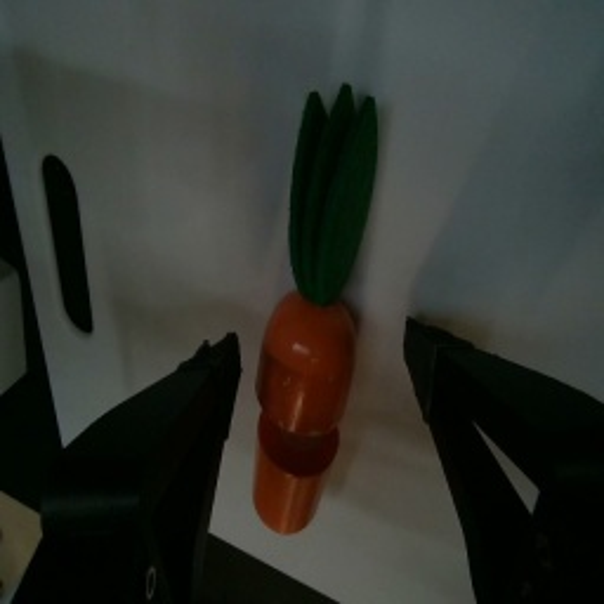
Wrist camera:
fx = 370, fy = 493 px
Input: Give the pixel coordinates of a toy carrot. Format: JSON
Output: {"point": [303, 406]}
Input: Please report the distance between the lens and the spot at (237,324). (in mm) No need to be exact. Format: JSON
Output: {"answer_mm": 145}
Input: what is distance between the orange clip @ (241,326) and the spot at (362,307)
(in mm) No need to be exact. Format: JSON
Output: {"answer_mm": null}
